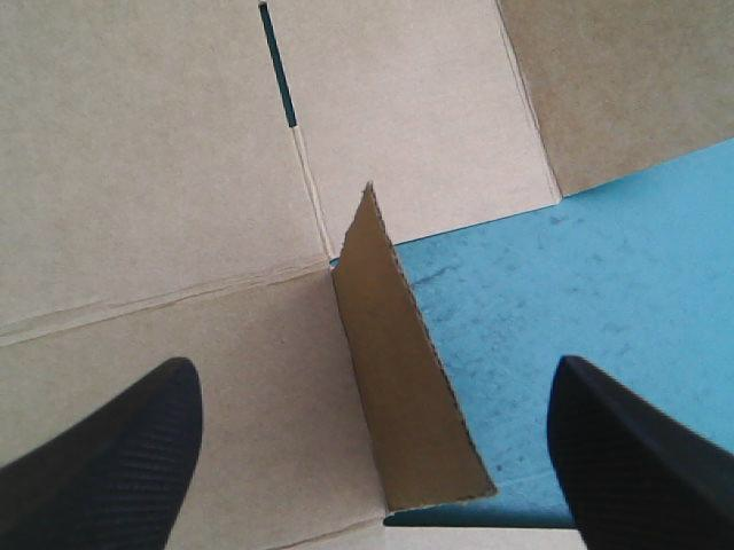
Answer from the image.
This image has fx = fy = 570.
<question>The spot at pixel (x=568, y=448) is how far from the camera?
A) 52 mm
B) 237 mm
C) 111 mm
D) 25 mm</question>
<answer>C</answer>
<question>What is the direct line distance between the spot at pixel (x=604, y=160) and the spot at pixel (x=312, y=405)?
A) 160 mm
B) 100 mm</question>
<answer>A</answer>
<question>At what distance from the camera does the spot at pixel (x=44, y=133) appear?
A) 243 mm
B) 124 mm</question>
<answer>A</answer>
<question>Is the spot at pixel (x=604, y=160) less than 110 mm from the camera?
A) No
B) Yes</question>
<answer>A</answer>
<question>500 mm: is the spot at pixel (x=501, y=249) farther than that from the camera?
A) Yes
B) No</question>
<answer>B</answer>
